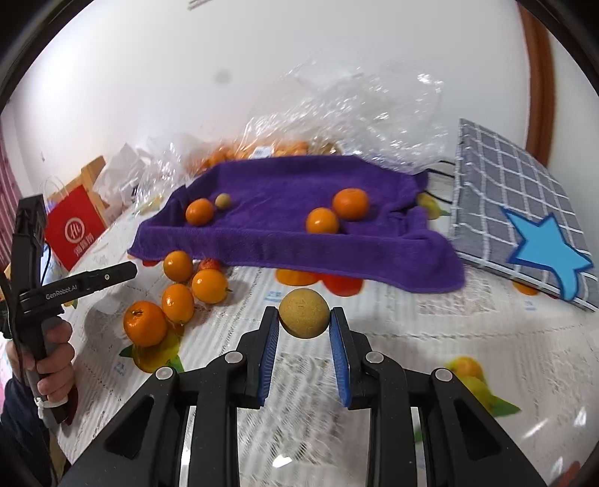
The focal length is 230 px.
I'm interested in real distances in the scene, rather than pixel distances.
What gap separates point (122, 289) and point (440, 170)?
20.27 inches

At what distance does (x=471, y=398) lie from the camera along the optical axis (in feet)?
0.15

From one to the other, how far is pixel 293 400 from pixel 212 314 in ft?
0.35

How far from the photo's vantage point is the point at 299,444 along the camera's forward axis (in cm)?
10.4

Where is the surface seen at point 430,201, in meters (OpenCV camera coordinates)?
(0.177, -0.075, 0.282)

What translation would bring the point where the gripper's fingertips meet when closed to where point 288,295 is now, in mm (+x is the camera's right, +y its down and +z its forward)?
(-9, -16, -14)

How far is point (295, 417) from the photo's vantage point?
0.388ft

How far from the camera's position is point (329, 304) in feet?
0.61

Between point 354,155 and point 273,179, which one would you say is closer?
point 354,155

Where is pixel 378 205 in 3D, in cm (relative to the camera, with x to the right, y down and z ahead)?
(9.3, -6.1, 27.2)

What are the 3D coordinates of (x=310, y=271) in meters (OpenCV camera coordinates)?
(0.006, 0.015, 0.211)

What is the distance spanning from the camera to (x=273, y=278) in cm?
21.4

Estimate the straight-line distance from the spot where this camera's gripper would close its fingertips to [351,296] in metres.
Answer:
0.07

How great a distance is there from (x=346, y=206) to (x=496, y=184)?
0.24 metres

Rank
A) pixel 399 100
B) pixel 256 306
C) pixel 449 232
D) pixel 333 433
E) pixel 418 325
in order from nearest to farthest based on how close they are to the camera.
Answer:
pixel 333 433 → pixel 418 325 → pixel 256 306 → pixel 449 232 → pixel 399 100

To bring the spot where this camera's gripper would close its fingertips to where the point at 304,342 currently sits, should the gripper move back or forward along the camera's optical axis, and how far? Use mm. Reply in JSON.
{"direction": "forward", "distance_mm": 32}

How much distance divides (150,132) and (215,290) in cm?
73.0

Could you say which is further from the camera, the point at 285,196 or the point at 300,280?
the point at 285,196

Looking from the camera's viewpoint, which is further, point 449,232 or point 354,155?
point 354,155

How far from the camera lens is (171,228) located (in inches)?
9.39

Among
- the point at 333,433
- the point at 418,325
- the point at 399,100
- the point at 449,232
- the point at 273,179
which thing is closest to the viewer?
the point at 333,433

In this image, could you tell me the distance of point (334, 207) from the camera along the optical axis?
255mm

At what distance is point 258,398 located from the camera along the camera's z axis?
0.06 meters

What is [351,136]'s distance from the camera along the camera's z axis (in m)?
0.34

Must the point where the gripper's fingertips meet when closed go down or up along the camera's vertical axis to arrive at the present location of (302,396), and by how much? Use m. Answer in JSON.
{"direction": "down", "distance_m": 0.055}

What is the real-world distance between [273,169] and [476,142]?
1.157 feet

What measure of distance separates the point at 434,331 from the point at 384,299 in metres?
0.05
